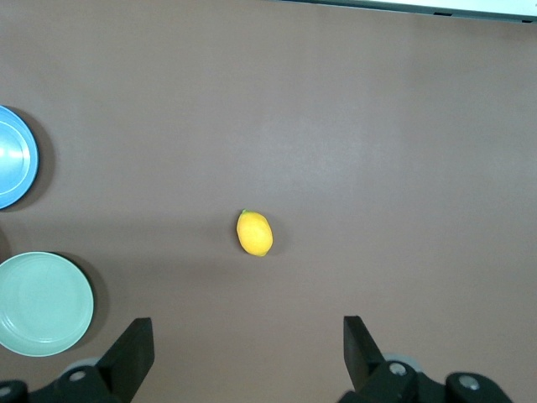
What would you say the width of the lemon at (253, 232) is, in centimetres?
6.4
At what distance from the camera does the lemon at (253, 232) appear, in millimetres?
576
